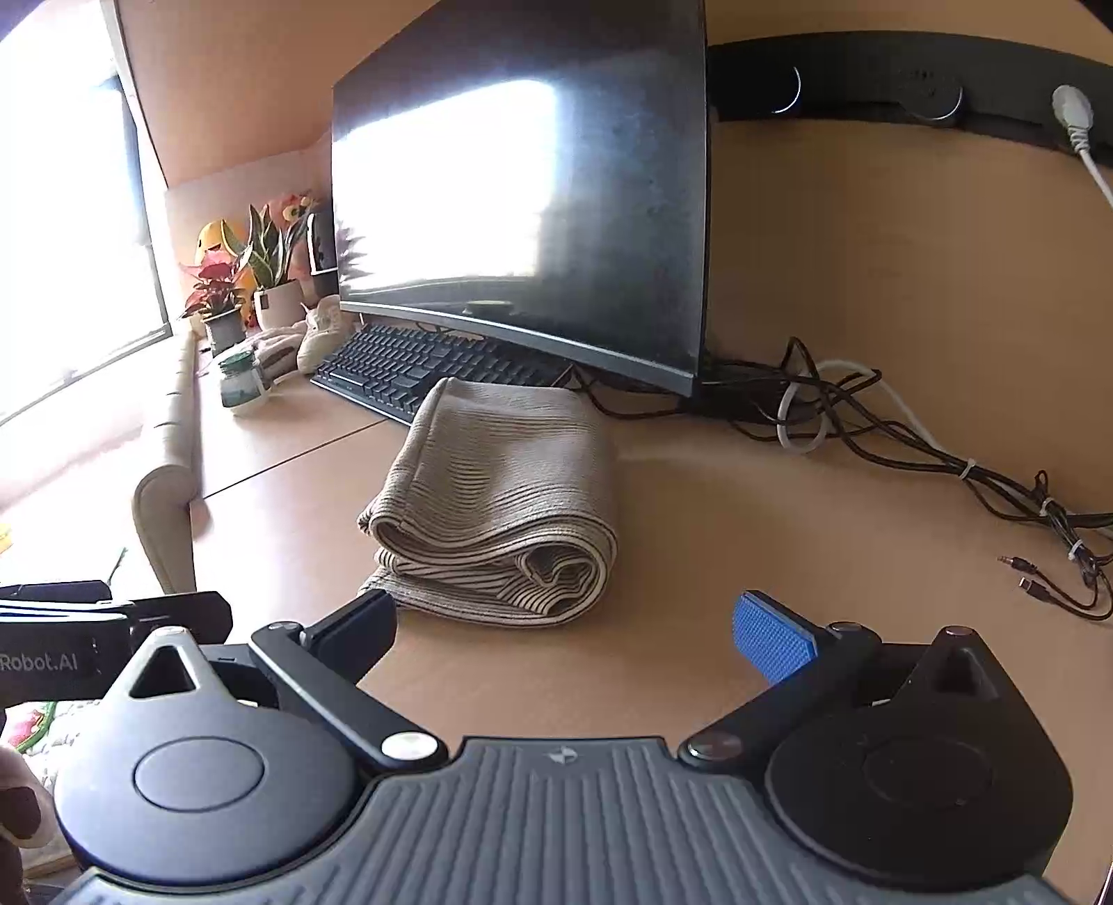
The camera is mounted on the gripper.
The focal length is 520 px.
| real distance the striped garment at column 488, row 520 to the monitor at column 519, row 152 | 312 mm |
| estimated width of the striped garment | 134 mm |
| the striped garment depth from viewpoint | 290 mm |
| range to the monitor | 380 mm |
